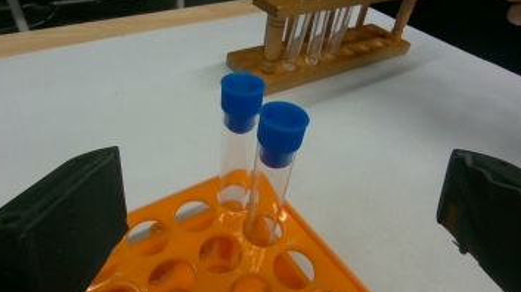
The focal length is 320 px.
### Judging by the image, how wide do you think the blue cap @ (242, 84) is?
~14 millimetres.

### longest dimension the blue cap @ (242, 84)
~22 millimetres.

